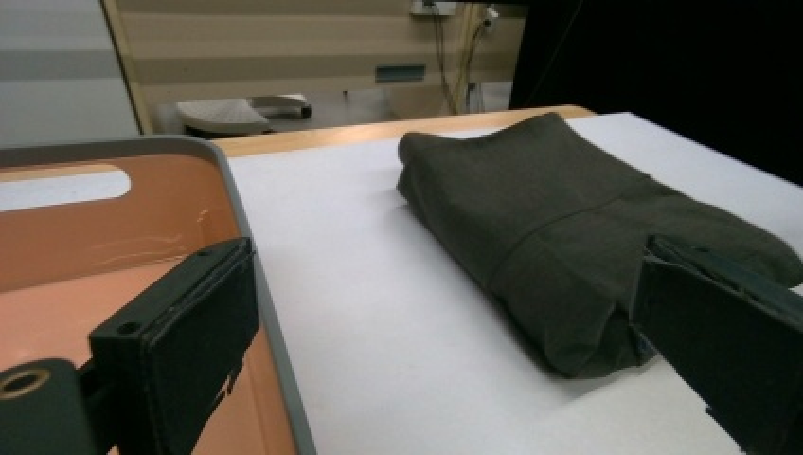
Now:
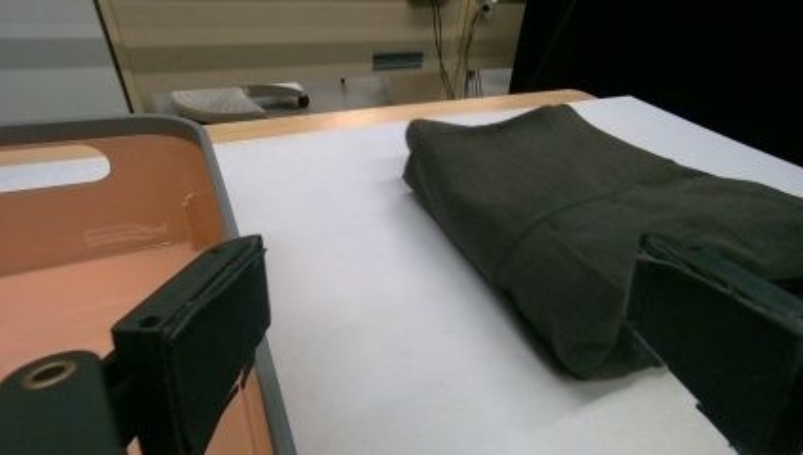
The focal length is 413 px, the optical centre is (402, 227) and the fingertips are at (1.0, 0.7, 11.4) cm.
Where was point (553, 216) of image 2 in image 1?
[544, 227]
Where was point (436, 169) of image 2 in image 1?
[431, 181]
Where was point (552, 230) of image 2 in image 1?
[542, 241]
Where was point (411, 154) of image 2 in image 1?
[406, 166]
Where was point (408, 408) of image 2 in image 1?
[408, 412]
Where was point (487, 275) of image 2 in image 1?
[482, 283]
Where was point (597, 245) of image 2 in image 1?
[585, 256]
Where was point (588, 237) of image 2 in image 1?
[576, 249]
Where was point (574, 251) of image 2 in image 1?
[564, 261]
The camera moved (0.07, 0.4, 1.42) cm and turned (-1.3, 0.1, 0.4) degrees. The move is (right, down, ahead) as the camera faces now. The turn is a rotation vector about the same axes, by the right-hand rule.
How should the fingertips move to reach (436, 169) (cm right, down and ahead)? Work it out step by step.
Same point in image 1: (431, 181)
Lens distortion: small
Corrected for the turn = (431, 181) rotated by (1.3, -0.1, -0.4) degrees = (430, 171)
Disparity in x = 430 - 436 = -6 px, too small to triangulate
Depth by eye ≈ 29.8 cm
Right of the camera = (x - centre x) · depth / focal length = (436 - 402) · 29.8 / 413 = 2.5 cm
Down from the camera = (y - centre y) · depth / focal length = (169 - 227) · 29.8 / 413 = -4.2 cm
Offset = (right, down, depth) - fingertips = (2.5, -4.2, 29.8) - (1.0, 0.7, 11.4) = (1.5, -4.9, 18.4) cm
Between the fingers? no
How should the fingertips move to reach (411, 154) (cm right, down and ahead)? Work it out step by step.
Same point in image 1: (406, 166)
Lens distortion: small
Corrected for the turn = (406, 166) rotated by (1.3, -0.1, -0.4) degrees = (405, 156)
Disparity in x = 405 - 411 = -6 px, too small to triangulate
Depth by eye ≈ 32.6 cm
Right of the camera = (x - centre x) · depth / focal length = (411 - 402) · 32.6 / 413 = 0.7 cm
Down from the camera = (y - centre y) · depth / focal length = (154 - 227) · 32.6 / 413 = -5.8 cm
Offset = (right, down, depth) - fingertips = (0.7, -5.8, 32.6) - (1.0, 0.7, 11.4) = (-0.3, -6.5, 21.2) cm
Between the fingers? no
